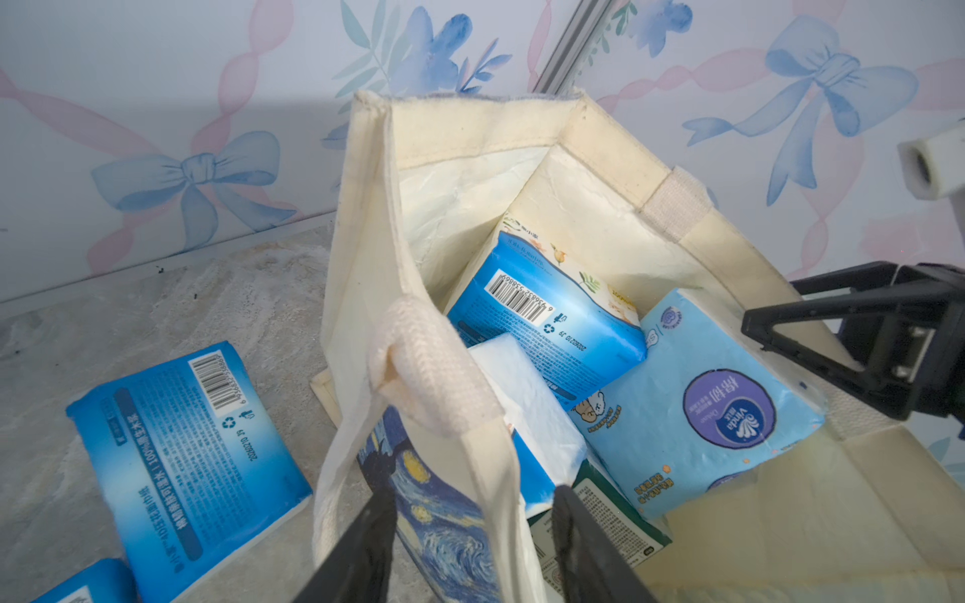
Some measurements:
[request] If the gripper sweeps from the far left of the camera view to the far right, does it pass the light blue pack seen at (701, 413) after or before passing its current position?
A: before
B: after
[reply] B
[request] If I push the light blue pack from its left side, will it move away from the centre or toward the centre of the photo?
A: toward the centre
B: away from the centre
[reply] B
